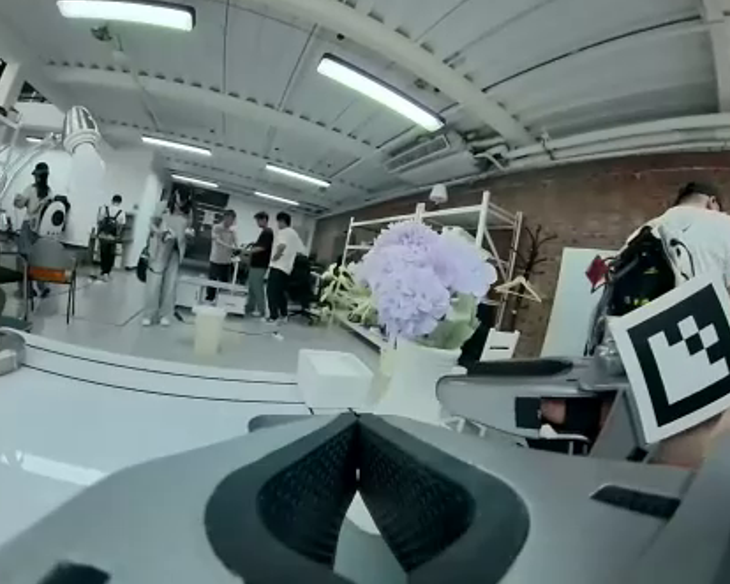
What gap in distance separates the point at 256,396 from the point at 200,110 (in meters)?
4.252

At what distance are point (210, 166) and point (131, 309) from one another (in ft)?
9.874

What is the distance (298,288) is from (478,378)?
179.78 inches

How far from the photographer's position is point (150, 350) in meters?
1.885

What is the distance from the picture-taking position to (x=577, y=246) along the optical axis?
2.070m

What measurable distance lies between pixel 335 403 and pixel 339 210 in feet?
16.386

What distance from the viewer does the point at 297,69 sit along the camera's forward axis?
210.3 centimetres

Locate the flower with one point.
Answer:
(413, 276)

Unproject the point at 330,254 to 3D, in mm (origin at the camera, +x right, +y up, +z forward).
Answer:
(-663, 717, 5072)

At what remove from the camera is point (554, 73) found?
4.823 ft

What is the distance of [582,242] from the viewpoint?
2031mm

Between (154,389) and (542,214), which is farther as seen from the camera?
(542,214)

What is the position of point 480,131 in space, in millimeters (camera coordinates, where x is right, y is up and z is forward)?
(1299, 1782, 2574)

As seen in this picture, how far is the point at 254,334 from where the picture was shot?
303.5 cm

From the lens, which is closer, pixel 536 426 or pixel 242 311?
pixel 536 426

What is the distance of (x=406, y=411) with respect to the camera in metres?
0.224

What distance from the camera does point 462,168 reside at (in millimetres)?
3056

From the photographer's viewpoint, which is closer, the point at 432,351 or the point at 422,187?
the point at 432,351
